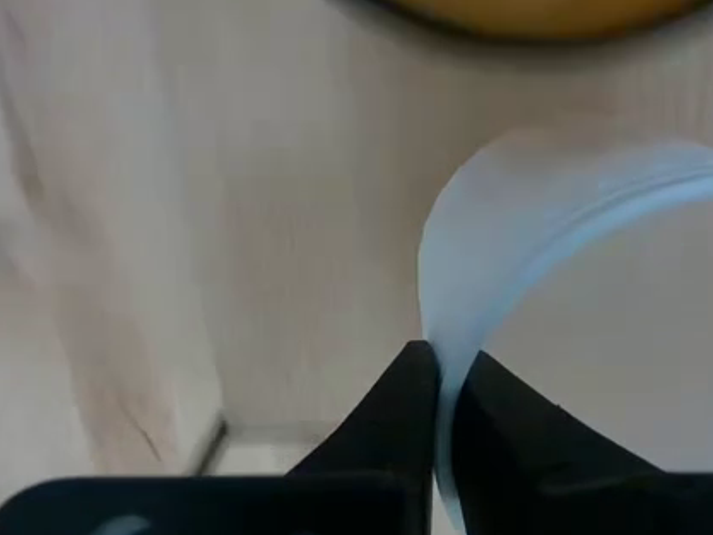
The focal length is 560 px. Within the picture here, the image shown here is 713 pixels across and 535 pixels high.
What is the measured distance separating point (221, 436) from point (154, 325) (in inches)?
2.39

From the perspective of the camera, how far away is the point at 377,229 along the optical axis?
0.748ft

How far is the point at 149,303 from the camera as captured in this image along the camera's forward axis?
0.795 ft

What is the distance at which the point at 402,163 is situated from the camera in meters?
0.220

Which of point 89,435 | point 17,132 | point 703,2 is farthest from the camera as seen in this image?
point 89,435

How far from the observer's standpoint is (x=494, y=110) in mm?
212

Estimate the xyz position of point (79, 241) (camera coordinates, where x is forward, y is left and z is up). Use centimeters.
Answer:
(23.6, 11.5, 1.1)

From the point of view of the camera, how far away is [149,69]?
21.5cm

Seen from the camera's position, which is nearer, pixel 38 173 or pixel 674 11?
pixel 674 11

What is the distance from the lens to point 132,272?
23.9 cm

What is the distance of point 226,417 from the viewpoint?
25.7cm

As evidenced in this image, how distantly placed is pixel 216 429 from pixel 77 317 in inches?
3.10

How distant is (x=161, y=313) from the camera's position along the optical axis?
0.243 m

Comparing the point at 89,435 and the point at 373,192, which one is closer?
the point at 373,192

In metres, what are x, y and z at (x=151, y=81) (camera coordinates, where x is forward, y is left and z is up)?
(0.216, 0.078, 0.072)

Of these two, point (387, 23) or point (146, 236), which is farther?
point (146, 236)

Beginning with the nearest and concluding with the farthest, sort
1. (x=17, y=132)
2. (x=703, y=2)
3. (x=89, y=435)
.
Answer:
(x=703, y=2) < (x=17, y=132) < (x=89, y=435)

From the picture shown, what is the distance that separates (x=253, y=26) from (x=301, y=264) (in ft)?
0.307

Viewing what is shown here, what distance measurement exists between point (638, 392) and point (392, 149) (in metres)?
0.126

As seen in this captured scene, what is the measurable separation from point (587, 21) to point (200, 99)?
0.148 m

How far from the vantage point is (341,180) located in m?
0.223

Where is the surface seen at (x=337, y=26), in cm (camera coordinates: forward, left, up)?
(20.7, 0.7, 9.0)

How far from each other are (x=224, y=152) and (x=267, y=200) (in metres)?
0.025
